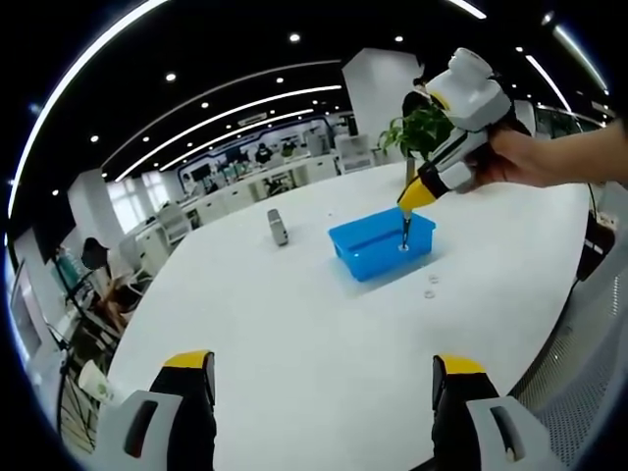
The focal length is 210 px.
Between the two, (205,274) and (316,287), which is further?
(205,274)

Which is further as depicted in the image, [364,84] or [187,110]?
[187,110]

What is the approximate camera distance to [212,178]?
4587 mm

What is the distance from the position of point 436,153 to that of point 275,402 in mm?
339

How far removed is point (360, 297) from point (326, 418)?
178 mm

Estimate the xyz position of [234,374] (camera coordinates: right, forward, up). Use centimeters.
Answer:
(-12.1, 22.2, -15.9)

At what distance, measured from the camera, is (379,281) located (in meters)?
0.32

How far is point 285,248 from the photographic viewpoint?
49.4cm

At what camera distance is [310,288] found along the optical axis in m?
0.34

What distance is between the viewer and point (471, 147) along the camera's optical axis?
134mm

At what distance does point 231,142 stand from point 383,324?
5.69 metres

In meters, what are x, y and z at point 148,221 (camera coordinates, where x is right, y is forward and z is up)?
(-4.581, 3.870, 0.858)

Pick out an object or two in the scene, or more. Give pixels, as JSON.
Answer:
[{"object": "container", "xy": [378, 245]}]

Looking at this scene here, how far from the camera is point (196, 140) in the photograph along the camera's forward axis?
4142 millimetres

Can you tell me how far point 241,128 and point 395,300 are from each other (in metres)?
5.63

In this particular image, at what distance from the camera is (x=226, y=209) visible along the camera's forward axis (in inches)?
95.95

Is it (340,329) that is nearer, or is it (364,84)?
(340,329)

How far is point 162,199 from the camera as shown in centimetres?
442.4
